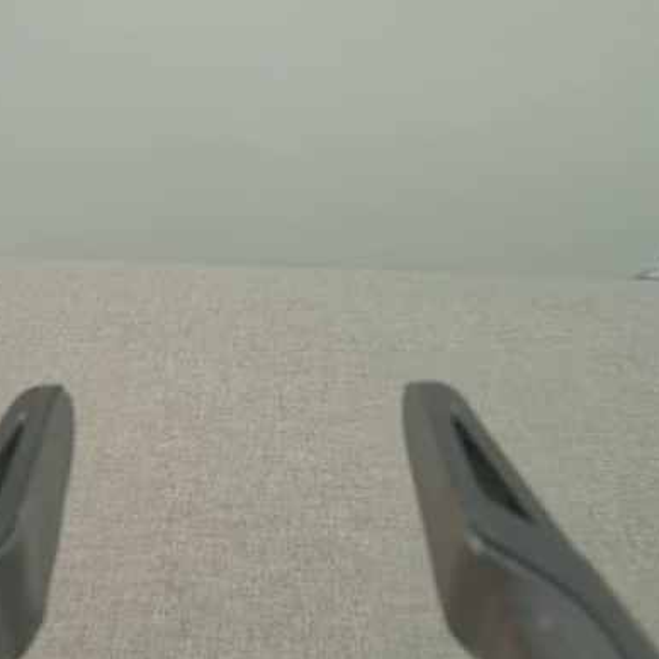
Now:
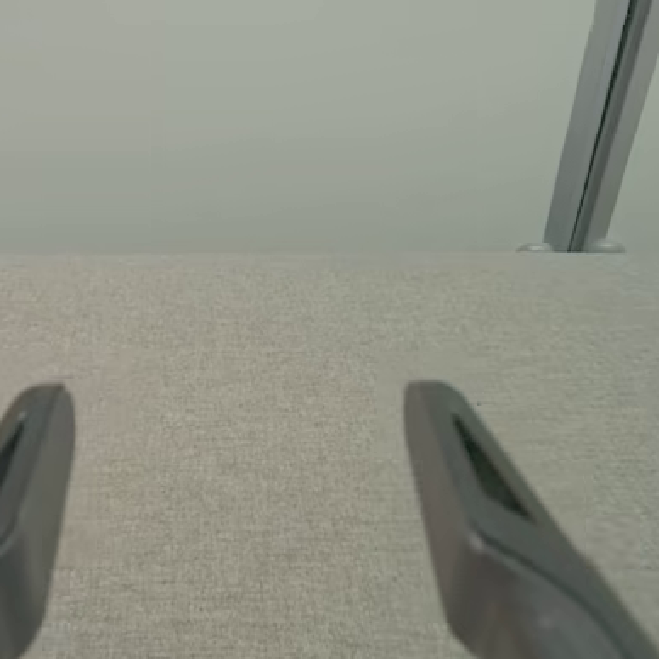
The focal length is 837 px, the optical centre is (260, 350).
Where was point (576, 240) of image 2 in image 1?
out of view
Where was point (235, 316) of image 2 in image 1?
[355, 341]
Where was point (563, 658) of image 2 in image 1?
on the gripper
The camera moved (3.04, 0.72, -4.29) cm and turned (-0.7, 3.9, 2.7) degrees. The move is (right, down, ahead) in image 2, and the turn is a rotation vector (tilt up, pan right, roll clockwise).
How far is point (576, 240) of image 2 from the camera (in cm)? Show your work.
Same point in image 1: out of view, so can't triangulate
Depth ≈ 83.2 cm
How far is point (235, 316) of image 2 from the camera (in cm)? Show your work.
Same point in image 1: (355, 341)
Lens distortion: small
Corrected for the turn = (355, 341) rotated by (0.7, -3.9, -2.7) degrees = (297, 328)
Disparity in x = 297 - 235 = 62 px
Pixels from centre = 297 - 260 = 37 px
Depth = (focal length · move right - pixels from centre · move ahead) / disparity = (837 · 3.04 - 37 · (-4.29)) / 62 = (2544.48 - (-158.73)) / 62 = 2703.21 / 62 = 43.6 cm
